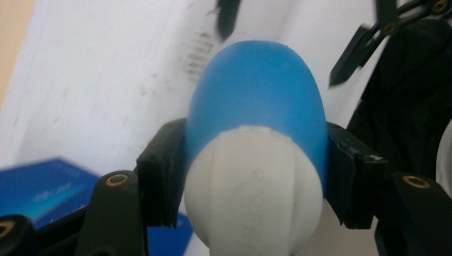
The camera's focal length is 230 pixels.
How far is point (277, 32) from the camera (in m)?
0.328
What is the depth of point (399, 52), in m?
0.413
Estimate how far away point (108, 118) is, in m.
0.356
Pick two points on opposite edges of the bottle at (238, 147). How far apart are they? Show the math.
Actual size ≈ 5.2 cm
Opposite edges: (187, 147), (326, 147)
Size in pixels = 326 − 187 = 139 px
